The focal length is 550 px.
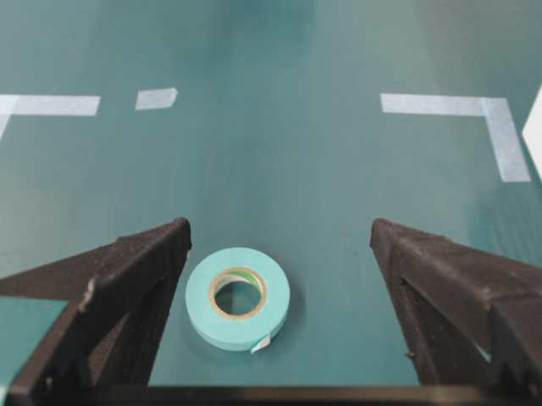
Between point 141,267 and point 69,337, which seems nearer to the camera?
point 69,337

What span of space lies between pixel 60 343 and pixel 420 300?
83 mm

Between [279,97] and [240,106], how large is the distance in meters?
0.028

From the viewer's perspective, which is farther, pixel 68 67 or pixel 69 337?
pixel 68 67

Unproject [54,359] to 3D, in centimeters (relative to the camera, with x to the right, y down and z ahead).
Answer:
(-3.0, 2.1, 7.8)

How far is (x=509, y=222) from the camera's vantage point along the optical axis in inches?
12.72

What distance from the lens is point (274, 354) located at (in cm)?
27.6

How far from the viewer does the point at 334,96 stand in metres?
0.380

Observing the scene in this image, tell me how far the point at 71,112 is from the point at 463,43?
0.947ft

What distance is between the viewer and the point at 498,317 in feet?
0.280

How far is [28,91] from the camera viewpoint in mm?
377

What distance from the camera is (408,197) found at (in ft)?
1.090

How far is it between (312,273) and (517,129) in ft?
0.582

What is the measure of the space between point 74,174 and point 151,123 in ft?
0.197

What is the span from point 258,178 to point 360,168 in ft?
0.210

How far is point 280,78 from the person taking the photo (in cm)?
38.9

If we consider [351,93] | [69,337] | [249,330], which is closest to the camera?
[69,337]

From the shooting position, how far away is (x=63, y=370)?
8.1 cm

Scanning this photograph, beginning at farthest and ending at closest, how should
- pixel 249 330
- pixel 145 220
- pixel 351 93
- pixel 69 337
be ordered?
pixel 351 93 → pixel 145 220 → pixel 249 330 → pixel 69 337

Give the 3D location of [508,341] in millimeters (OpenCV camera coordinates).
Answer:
(36, 20, 83)

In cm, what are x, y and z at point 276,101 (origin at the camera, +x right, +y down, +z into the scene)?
(0.6, -7.5, 37.6)

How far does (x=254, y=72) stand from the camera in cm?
39.2

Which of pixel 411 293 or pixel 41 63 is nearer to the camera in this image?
pixel 411 293
